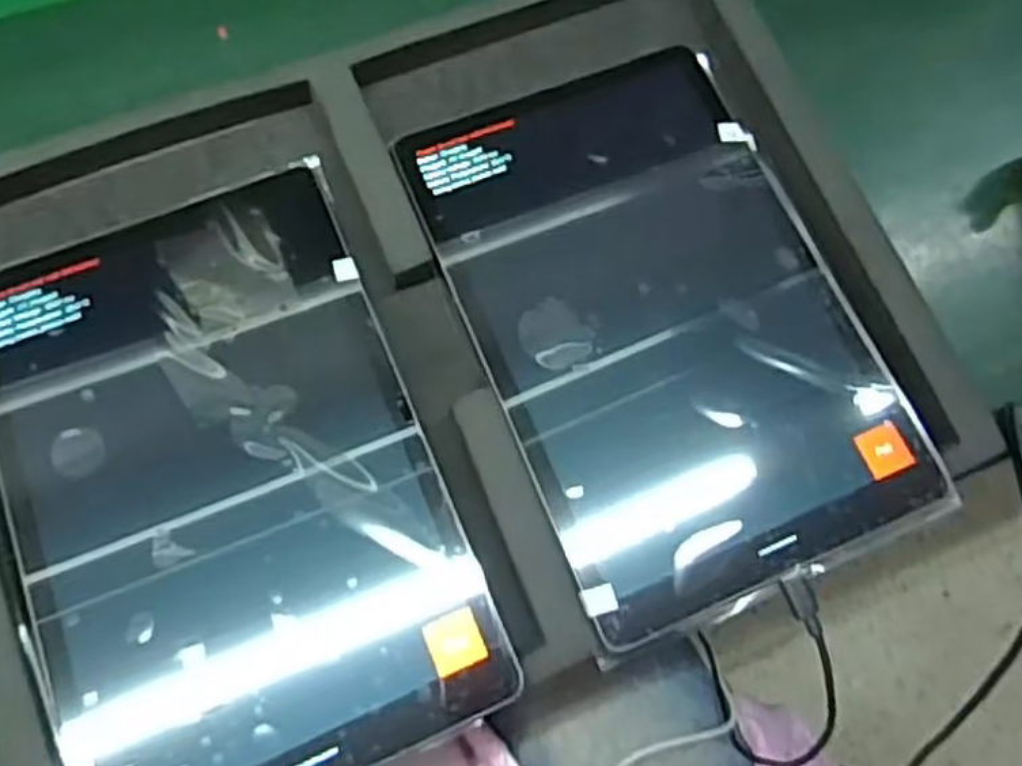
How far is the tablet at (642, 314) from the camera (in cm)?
43.0
